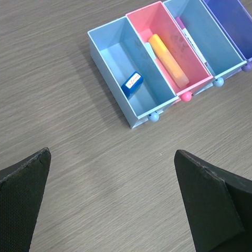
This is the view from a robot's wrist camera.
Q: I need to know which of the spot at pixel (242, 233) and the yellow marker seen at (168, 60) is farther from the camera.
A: yellow marker seen at (168, 60)
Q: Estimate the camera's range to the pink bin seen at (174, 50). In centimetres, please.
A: 39.4
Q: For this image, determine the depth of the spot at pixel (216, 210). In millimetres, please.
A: 93
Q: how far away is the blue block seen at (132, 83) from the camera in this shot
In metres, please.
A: 0.339
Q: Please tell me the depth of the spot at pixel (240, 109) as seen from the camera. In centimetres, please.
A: 42.5
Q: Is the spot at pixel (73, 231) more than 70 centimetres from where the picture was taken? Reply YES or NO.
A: NO
